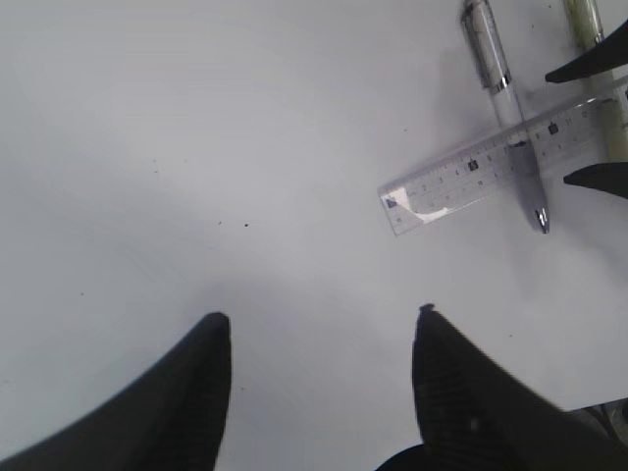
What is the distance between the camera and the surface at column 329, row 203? 23.7 cm from the camera.
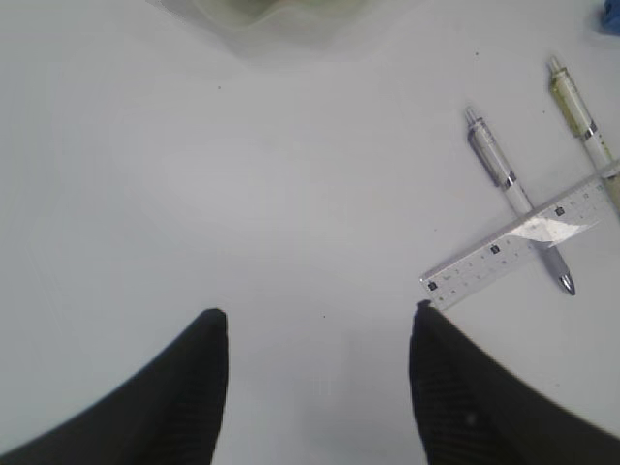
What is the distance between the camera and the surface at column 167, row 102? 34.1 cm from the camera.
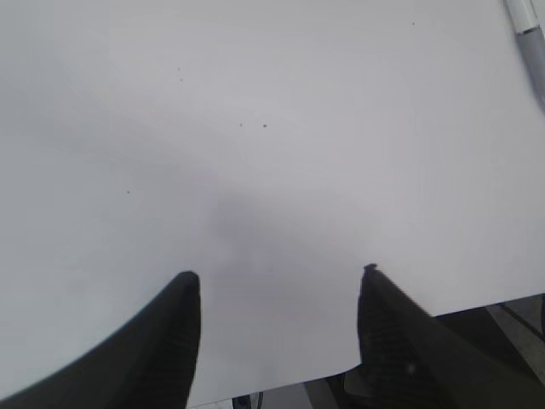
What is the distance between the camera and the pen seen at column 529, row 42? 22.3 cm from the camera.
